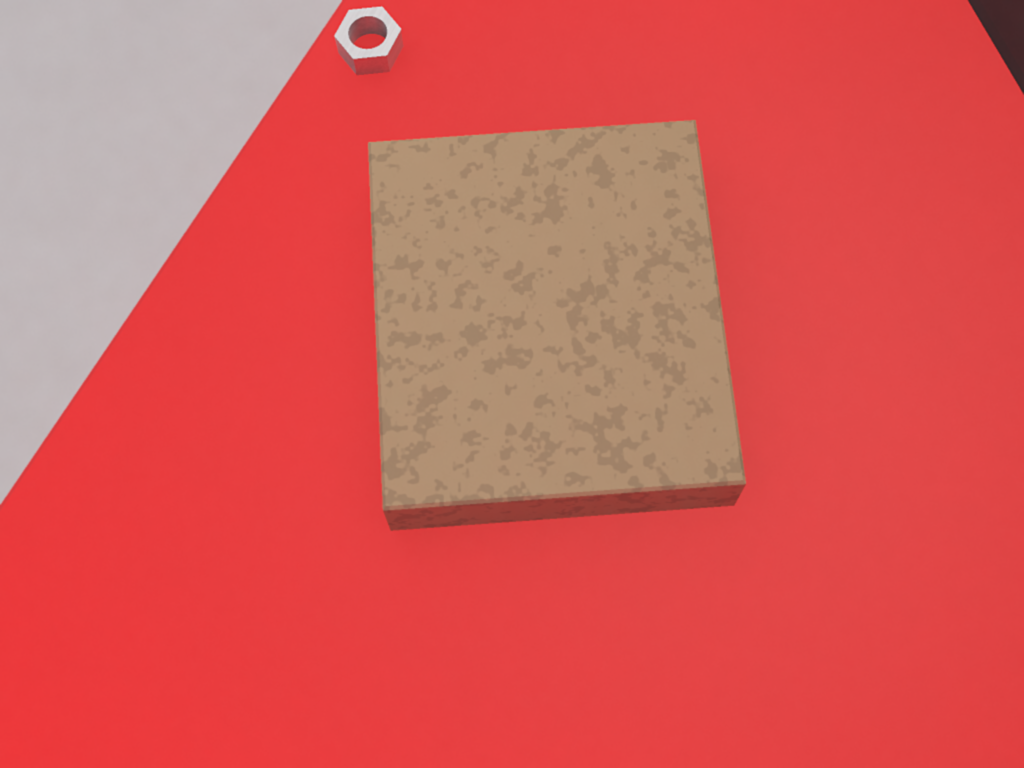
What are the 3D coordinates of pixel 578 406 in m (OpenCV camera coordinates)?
(0.016, 0.005, 0.322)

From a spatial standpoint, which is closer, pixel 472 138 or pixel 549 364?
pixel 549 364

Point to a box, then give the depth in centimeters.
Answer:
[549, 327], 32.9 centimeters

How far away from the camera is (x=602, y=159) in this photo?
13.59 inches

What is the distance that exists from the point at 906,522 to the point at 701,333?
0.227ft

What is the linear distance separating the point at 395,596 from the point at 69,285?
1135 millimetres

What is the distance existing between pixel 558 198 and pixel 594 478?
7.4cm

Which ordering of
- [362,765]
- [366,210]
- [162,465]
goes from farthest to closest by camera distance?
[366,210]
[162,465]
[362,765]

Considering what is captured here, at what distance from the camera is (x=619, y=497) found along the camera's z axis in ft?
1.04

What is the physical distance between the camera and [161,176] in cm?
141.3

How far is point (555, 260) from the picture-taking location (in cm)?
33.5

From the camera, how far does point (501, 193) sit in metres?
0.34

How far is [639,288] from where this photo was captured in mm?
332

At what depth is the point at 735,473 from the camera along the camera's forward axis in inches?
12.43

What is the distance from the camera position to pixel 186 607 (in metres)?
0.33

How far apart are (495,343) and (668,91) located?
9.9cm

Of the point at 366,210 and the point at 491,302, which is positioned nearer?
the point at 491,302

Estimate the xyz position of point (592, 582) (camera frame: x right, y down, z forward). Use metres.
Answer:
(0.020, 0.048, 0.328)
